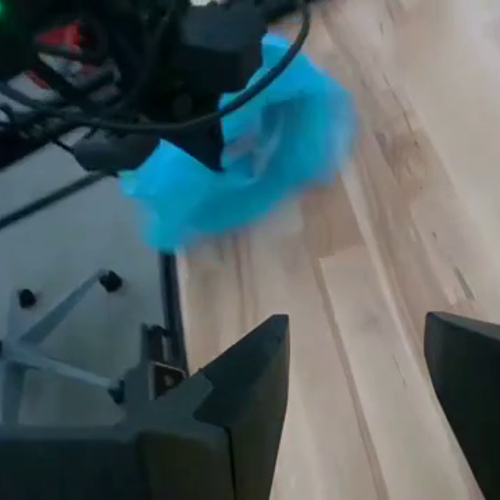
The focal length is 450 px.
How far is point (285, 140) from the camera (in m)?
0.433
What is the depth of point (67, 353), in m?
1.465
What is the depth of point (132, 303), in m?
1.460
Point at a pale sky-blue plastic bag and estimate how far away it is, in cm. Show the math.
Position in the image: (289, 131)
Edge pixels: (143, 226), (348, 96)
Apparent span = √((348 - 143)² + (226 - 96)²) = 243 px
Real span ≈ 25.1 cm
Depth = focal length · real span / apparent span = 450 · 25.1 / 243 = 46.5 cm
